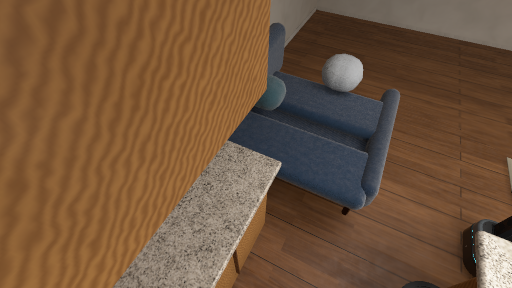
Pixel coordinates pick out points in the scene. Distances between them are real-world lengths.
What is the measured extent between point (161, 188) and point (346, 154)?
1.781 meters

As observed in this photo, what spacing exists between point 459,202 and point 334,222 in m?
1.293

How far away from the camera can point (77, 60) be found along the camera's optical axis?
333mm

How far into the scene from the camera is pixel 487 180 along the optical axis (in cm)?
268.1

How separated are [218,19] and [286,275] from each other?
2052mm

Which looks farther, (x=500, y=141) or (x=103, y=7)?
(x=500, y=141)

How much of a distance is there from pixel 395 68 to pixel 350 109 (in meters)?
2.166

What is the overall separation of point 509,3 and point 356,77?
12.277 ft

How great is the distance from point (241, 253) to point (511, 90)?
4467 mm

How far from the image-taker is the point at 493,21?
13.806ft

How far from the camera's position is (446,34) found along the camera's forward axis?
462.2 cm

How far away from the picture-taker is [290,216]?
240.9 cm

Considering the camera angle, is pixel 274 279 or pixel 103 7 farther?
pixel 274 279

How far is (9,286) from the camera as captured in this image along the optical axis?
0.360 meters

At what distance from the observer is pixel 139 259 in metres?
1.248

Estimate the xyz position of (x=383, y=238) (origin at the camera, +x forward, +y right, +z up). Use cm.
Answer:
(228.2, 114.1, -84.5)

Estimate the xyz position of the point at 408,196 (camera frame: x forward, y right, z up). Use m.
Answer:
(2.554, 1.527, -0.526)

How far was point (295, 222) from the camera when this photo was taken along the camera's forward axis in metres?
2.372

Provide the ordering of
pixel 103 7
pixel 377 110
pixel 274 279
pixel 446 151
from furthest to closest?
pixel 446 151 → pixel 377 110 → pixel 274 279 → pixel 103 7

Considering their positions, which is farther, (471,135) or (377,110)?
(471,135)

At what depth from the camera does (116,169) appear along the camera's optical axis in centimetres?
46.3

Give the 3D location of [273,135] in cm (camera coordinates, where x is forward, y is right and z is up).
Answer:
(223.5, 15.3, 7.4)

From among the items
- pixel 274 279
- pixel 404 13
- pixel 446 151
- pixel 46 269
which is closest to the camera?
pixel 46 269
